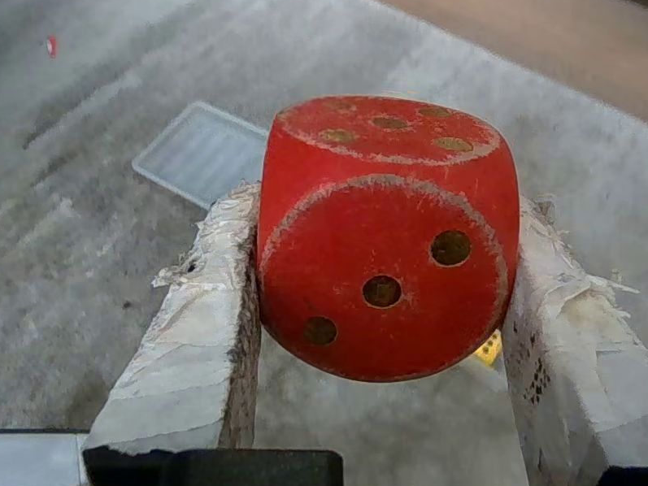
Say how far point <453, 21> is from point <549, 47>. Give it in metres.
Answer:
approx. 0.196 meters
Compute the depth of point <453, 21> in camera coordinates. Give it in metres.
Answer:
approx. 1.053 meters
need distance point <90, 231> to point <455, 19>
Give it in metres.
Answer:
approx. 0.808 meters
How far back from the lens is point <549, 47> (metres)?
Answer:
approx. 0.997 meters
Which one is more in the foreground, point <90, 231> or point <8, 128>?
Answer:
point <90, 231>
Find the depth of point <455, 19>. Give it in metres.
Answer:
approx. 1.055 meters
